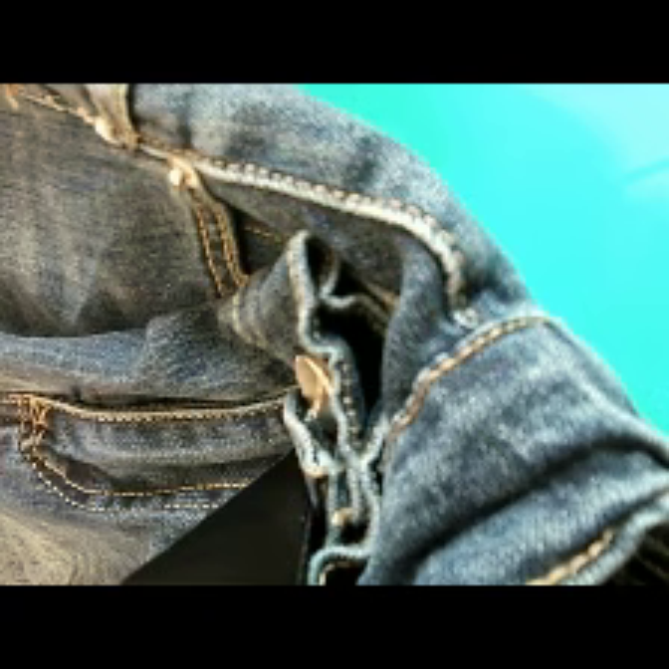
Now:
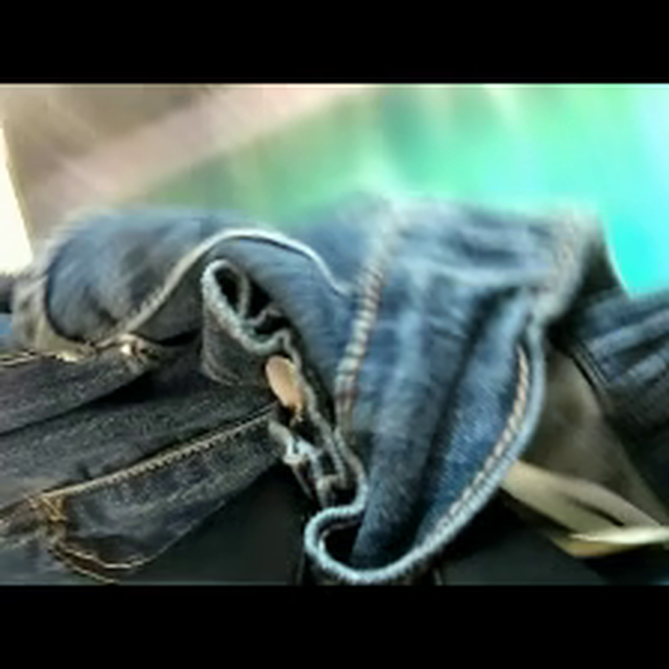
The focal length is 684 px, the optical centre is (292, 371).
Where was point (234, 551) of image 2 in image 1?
on the gripper
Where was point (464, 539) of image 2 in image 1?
on the gripper
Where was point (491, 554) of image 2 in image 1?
on the gripper
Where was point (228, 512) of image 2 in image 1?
on the gripper
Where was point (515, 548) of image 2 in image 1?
on the gripper
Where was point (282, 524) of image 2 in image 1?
on the gripper
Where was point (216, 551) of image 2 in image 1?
on the gripper
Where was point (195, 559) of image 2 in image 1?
on the gripper
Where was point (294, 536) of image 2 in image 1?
on the gripper
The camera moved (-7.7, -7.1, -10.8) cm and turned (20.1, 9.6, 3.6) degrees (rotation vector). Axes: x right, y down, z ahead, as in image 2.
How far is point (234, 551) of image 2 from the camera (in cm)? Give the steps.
Match in image 1: it moves with the camera, so can't triangulate
Estimated depth ~ 10.6 cm
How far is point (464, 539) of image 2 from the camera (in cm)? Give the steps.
Match in image 1: it moves with the camera, so can't triangulate
Estimated depth ~ 10.8 cm
